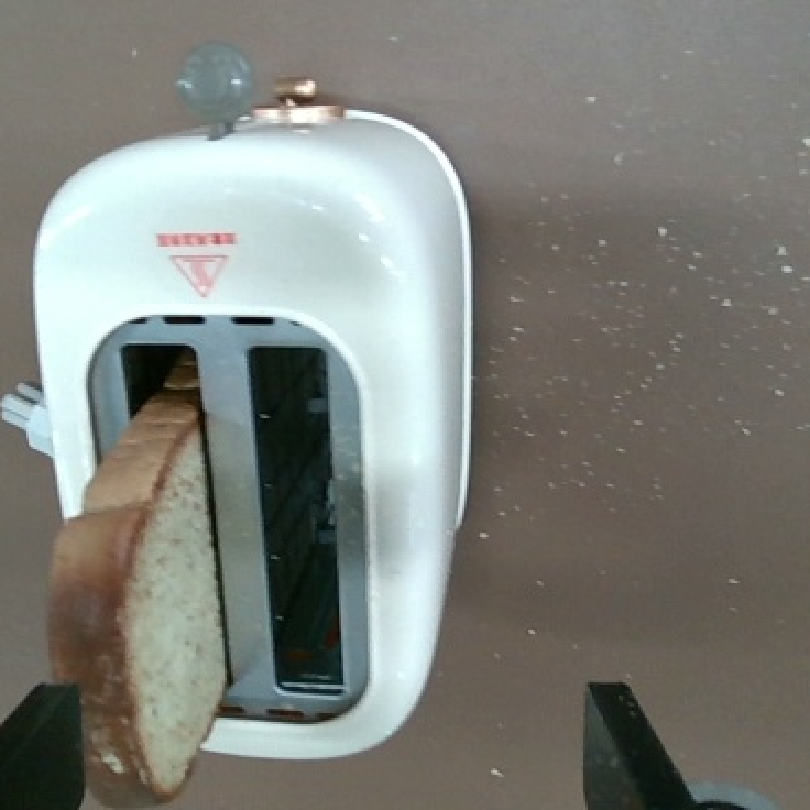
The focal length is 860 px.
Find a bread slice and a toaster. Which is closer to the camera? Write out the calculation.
Bread slice: pixel (135, 601), depth ≈ 22.0 cm
Toaster: pixel (282, 243), depth ≈ 24.6 cm
Comparison: 22.0 < 24.6
Answer: bread slice
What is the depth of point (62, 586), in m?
0.213
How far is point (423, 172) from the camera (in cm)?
31.5
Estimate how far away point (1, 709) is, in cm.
53.5
